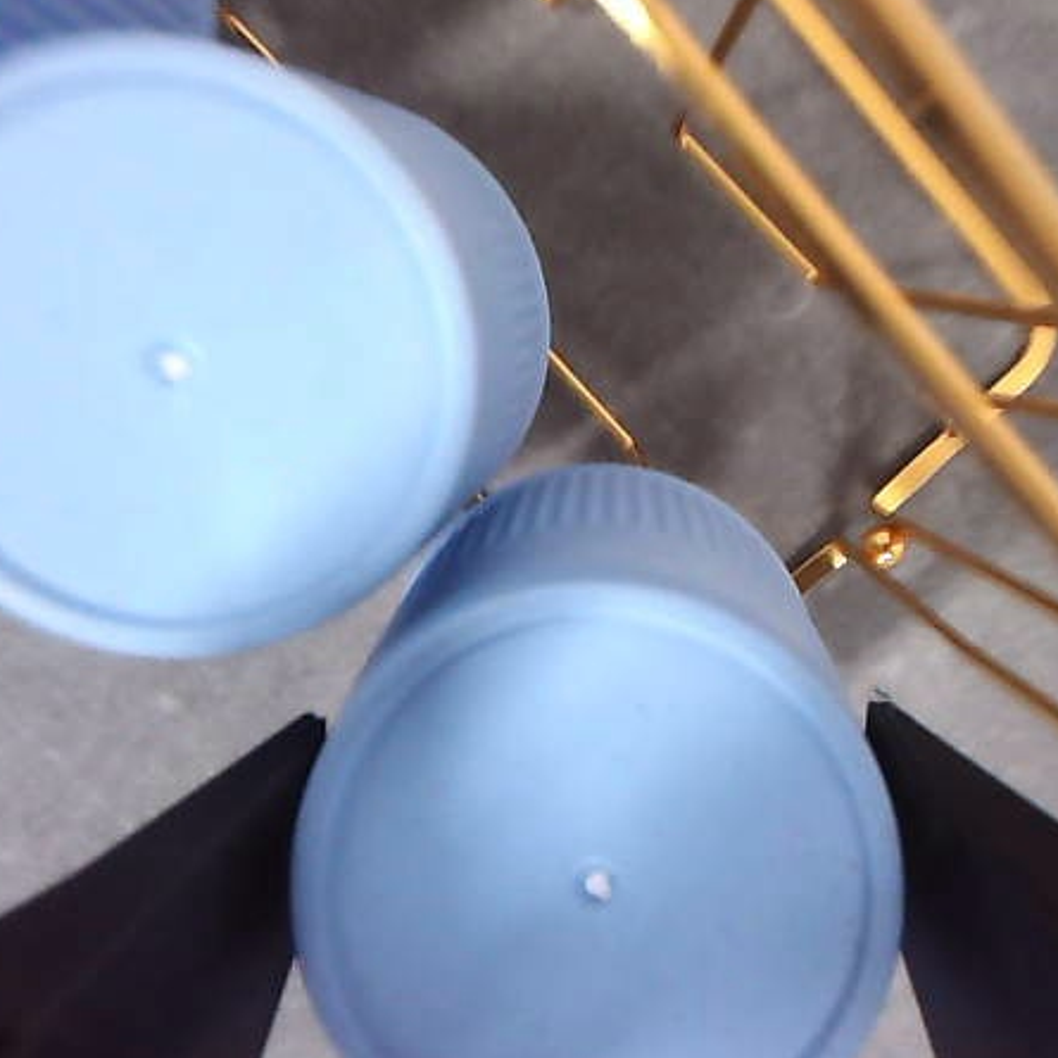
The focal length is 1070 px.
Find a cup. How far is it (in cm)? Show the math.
Pixel: (597, 790)
Endpoints: (317, 764), (876, 764)
Apparent size = 876 - 317 = 559 px
Physical size: about 5.1 cm
Depth = focal length * physical size / apparent size = 1070 * 5.1 / 559 = 9.8 cm
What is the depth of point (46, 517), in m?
0.101
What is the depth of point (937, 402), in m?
0.254
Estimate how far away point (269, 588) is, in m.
0.104
